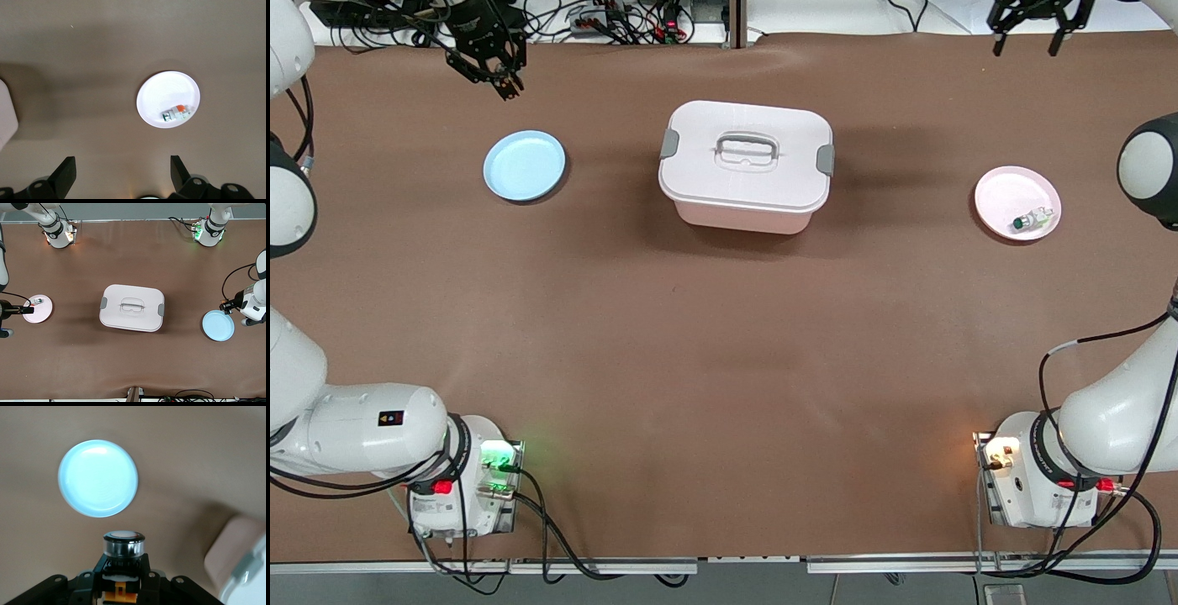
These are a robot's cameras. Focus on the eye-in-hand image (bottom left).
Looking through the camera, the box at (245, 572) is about 31.1 cm away.
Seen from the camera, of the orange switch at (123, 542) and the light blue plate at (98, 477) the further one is the light blue plate.
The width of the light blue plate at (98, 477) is 19.0 cm.
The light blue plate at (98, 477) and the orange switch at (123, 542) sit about 29.8 cm from each other.
